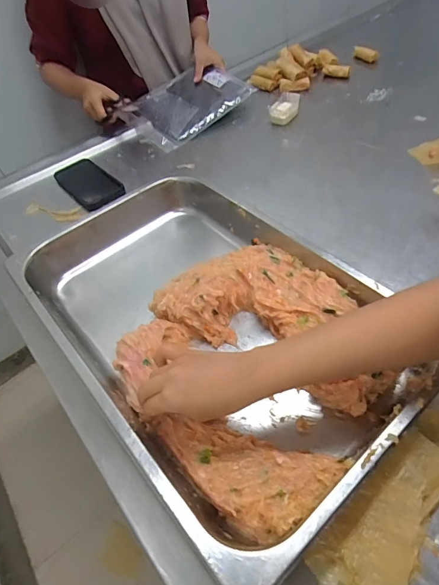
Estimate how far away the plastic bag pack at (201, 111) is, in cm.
93.7
